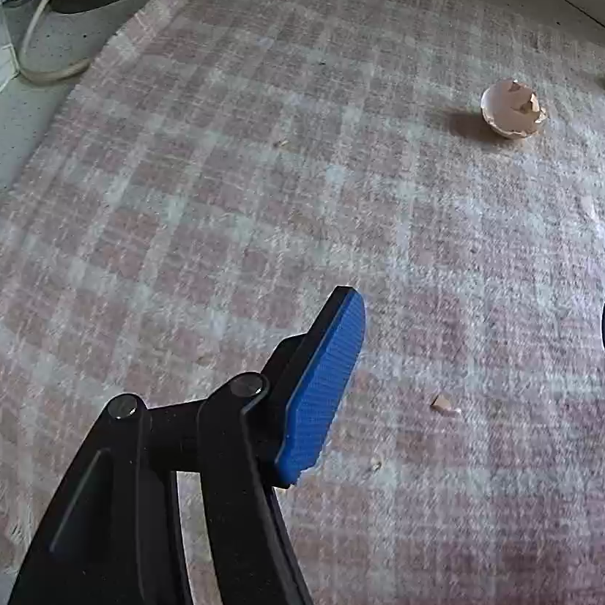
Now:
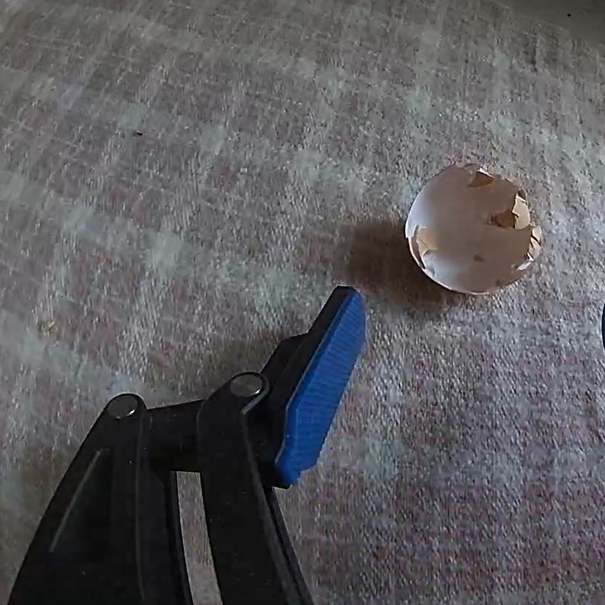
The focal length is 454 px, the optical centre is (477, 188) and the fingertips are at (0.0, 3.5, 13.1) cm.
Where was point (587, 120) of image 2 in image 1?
[569, 78]
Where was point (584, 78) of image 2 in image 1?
[567, 57]
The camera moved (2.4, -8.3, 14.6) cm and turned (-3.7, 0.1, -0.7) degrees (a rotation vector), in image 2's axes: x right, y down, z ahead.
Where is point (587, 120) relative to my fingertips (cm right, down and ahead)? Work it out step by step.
In image 1: (569, 78)
Lens distortion: small
Without the rotation = (569, 78) rotated by (3.7, -0.1, 0.7) degrees = (571, 48)
Shift in y = 48 - 120 = -72 px
Pixels from centre = 48 - 188 = -140 px
Depth = (focal length × move down - pixels from centre × move ahead) / shift = (454 × (-8.3) - (-140) × 14.6) / (-72) = (-3768.2 - (-2044)) / (-72) = -1724.2 / (-72) = 23.9 cm
Right of the camera ≈ 6.0 cm
Down from the camera ≈ -3.7 cm
From the fingertips = (right, down, depth) - fingertips = (6.0, -3.7, 23.9) - (0.0, 3.5, 13.1) = (6.0, -7.2, 10.8) cm
Would closing now pinch that exact spot? no
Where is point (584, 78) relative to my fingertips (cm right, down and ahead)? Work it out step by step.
In image 1: (567, 57)
Lens distortion: too large to triangulate
Estimated depth ≈ 25.5 cm
Right of the camera ≈ 6.3 cm
Down from the camera ≈ -6.4 cm
From the fingertips = (right, down, depth) - fingertips = (6.3, -6.4, 25.5) - (0.0, 3.5, 13.1) = (6.3, -9.9, 12.4) cm
Would closing now pinch that exact spot? no
